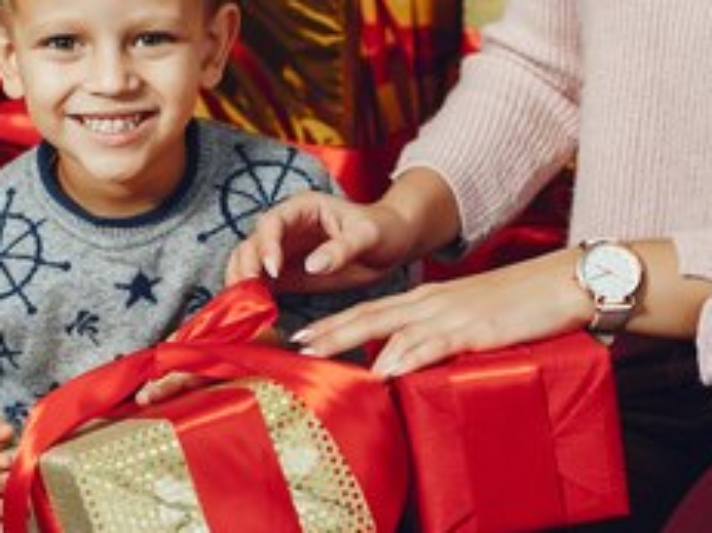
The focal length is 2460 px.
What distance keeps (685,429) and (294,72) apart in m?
0.70

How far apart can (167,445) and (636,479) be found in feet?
1.26

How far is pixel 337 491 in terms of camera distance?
1.74m

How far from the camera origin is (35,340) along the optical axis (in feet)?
6.36

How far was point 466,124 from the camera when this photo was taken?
6.65ft

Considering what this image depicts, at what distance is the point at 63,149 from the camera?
1.92 m

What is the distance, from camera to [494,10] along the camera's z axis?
2.55 meters

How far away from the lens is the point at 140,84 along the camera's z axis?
73.9 inches

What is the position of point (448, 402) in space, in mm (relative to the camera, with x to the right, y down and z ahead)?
(66, 97, 1752)

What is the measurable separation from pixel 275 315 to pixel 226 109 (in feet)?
2.23

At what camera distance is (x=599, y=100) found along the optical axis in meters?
1.95

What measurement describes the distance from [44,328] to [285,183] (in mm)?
229

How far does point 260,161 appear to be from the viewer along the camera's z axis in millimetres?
2006

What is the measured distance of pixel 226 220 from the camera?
1.97 metres

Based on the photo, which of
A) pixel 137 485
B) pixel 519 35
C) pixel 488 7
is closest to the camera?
pixel 137 485

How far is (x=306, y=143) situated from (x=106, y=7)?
1.97 feet

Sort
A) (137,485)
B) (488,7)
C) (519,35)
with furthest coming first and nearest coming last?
(488,7)
(519,35)
(137,485)

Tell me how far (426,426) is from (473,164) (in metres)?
0.32

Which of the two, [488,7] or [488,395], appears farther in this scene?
[488,7]

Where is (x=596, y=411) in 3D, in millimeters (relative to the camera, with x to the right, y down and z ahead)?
(173, 104, 1770)

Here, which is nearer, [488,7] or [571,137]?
[571,137]

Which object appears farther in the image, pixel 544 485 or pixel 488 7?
pixel 488 7

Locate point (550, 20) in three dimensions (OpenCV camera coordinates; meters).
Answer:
(0.16, -0.20, 2.04)
